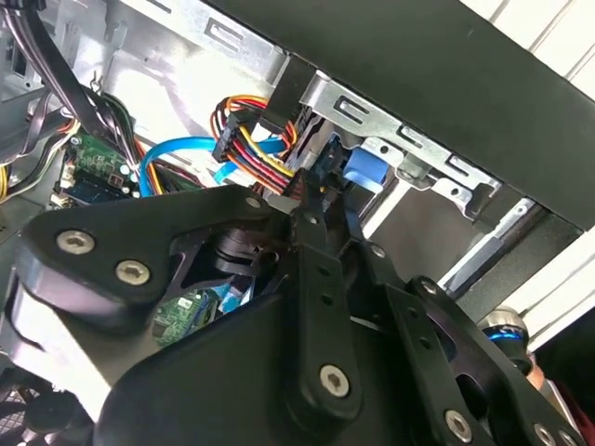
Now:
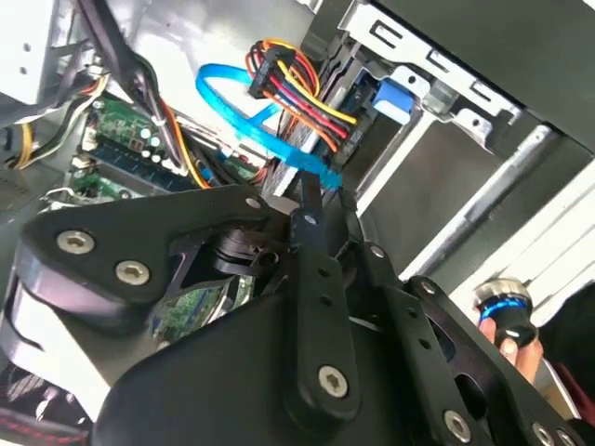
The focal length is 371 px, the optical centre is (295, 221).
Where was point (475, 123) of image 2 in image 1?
[454, 191]
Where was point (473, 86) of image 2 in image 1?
[449, 161]
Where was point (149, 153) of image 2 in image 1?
[128, 190]
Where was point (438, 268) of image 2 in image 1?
hidden
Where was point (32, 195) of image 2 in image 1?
[11, 231]
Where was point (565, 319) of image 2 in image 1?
[565, 339]
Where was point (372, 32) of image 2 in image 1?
[336, 107]
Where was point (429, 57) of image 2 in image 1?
[400, 131]
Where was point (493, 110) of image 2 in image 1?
[471, 183]
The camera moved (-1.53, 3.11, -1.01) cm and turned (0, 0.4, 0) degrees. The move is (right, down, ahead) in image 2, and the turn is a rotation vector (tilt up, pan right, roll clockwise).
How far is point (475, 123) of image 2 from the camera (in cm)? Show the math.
In image 1: (454, 191)
Lens distortion: small
Without the rotation = (454, 191) rotated by (0, -0.4, 0) degrees = (451, 191)
Disparity in y = 191 - 123 = 68 px
Pixels from centre = 191 - 221 = -30 px
Depth = (focal length * move down - pixels from centre * move ahead) / disparity = (371 * 3.11 - (-30) * (-1.01)) / 68 = (1153.81 - 30.3) / 68 = 1123.51 / 68 = 16.5 cm
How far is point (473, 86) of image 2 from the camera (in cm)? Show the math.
In image 1: (449, 161)
Lens distortion: small
Without the rotation = (449, 161) rotated by (0, -0.4, 0) degrees = (446, 161)
Disparity in y = 161 - 86 = 75 px
Pixels from centre = 161 - 221 = -60 px
Depth = (focal length * move down - pixels from centre * move ahead) / disparity = (371 * 3.11 - (-60) * (-1.01)) / 75 = (1153.81 - 60.6) / 75 = 1093.21 / 75 = 14.6 cm
